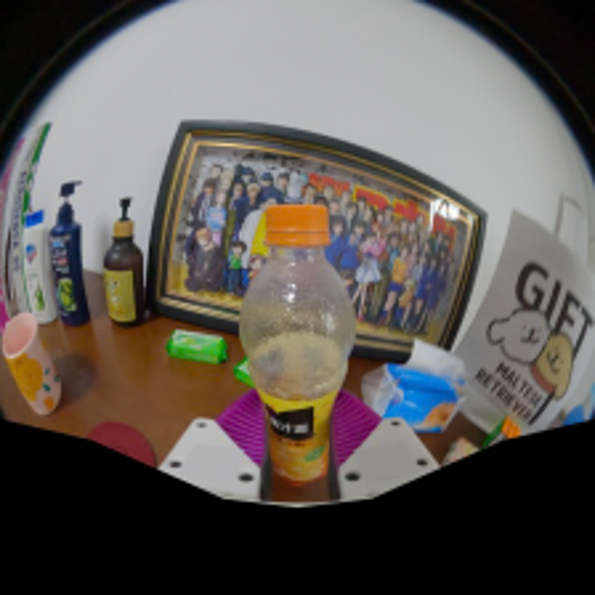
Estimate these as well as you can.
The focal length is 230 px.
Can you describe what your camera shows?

A wide-angle view of a brown table with an orange-capped drink bottle between the gripper's jaws, pump bottles and a patterned cup on the left, a framed picture behind, and a white bag with cartoon dogs on the right.

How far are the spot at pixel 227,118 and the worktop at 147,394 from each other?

470 millimeters

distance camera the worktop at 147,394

221 millimeters

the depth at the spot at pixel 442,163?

358 millimeters

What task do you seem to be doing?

I seem to be picking up or placing a plastic drink bottle with the gripper.

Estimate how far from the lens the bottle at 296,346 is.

85 millimeters

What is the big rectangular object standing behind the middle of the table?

A framed picture of many cartoon characters

